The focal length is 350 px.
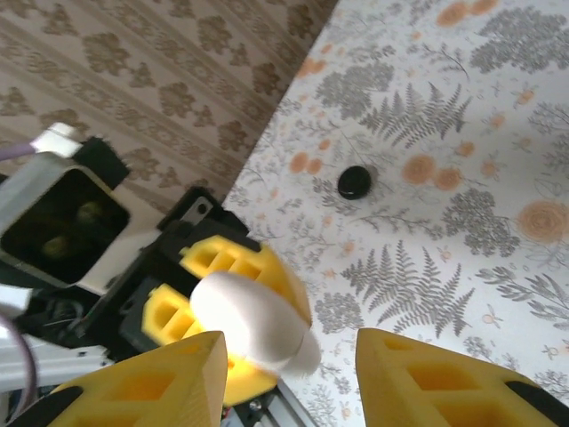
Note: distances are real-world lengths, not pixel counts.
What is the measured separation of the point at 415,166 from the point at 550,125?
14.0 centimetres

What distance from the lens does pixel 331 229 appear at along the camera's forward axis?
0.489 metres

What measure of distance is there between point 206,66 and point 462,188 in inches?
20.31

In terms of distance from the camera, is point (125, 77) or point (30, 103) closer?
point (30, 103)

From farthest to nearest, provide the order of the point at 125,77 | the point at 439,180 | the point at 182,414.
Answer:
the point at 125,77 → the point at 439,180 → the point at 182,414

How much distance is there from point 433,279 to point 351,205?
0.500 ft

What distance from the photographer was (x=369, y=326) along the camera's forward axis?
15.70 inches

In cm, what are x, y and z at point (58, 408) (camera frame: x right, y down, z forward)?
(-3.8, 3.3, 5.7)

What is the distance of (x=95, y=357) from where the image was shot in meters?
0.391

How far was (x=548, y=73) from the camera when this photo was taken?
14.35 inches

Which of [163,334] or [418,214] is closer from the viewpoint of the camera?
[163,334]

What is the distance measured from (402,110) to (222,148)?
0.397m

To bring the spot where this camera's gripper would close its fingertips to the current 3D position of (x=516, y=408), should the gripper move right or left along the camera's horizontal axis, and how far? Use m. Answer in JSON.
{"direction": "right", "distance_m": 0.036}

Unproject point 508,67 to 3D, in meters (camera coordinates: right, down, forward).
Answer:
(0.257, -0.169, 0.397)

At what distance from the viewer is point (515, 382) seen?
0.062 metres

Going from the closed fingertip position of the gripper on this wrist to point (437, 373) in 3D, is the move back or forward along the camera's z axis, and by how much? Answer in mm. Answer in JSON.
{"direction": "back", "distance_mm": 22}

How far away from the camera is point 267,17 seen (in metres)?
0.694

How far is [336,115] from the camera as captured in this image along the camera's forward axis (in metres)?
0.569

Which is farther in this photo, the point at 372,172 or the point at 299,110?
the point at 299,110

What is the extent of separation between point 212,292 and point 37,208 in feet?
0.238

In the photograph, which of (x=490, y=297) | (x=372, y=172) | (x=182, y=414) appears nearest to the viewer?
(x=182, y=414)

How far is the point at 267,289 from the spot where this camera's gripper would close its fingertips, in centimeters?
3.0

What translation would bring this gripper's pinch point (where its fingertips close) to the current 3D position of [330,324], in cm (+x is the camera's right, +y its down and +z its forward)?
(5.3, 10.3, 34.2)

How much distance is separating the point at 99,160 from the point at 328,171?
0.412 meters

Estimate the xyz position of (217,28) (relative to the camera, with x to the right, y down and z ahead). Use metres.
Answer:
(-0.132, -0.348, 0.651)

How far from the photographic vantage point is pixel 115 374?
68 millimetres

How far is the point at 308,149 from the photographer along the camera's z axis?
23.02 inches
